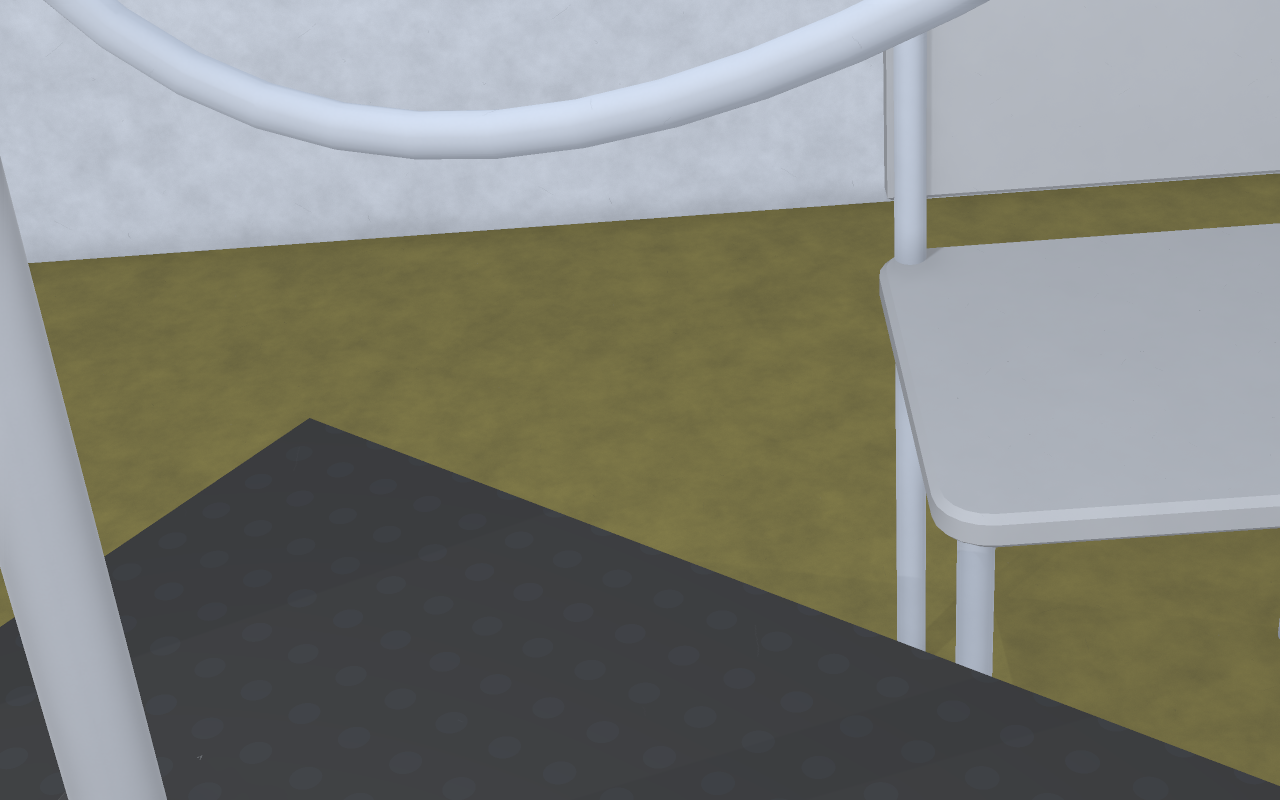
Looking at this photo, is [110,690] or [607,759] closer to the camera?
[110,690]

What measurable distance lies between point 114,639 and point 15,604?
0.030 metres

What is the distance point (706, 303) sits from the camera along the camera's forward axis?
272.5 cm

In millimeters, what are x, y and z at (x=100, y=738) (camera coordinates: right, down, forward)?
(-154, 97, 593)

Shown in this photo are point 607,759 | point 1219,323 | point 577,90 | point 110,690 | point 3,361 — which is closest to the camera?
point 3,361

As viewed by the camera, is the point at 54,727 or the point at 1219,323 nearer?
the point at 54,727

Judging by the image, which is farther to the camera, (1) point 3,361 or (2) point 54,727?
(2) point 54,727

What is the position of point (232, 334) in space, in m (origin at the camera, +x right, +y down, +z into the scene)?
(-0.538, -0.086, 2.746)

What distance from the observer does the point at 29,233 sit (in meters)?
2.937

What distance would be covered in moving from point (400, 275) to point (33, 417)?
2.325 meters

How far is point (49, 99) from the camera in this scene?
9.282 ft

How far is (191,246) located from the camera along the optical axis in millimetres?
2953

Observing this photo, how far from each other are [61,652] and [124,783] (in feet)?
0.170

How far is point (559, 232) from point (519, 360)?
1.134ft

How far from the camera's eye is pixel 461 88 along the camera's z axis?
283.1 centimetres

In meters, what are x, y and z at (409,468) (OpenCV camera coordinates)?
(-0.098, 0.029, 0.884)

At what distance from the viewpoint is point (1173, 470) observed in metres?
1.536

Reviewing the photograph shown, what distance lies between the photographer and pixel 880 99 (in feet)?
9.352

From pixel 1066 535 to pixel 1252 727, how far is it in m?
0.572

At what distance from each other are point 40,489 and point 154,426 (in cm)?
206.4

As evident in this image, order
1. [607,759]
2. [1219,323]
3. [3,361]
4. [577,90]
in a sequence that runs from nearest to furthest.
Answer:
[3,361], [607,759], [1219,323], [577,90]

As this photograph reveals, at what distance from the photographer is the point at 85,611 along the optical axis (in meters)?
0.572

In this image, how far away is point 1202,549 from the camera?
220.5 centimetres
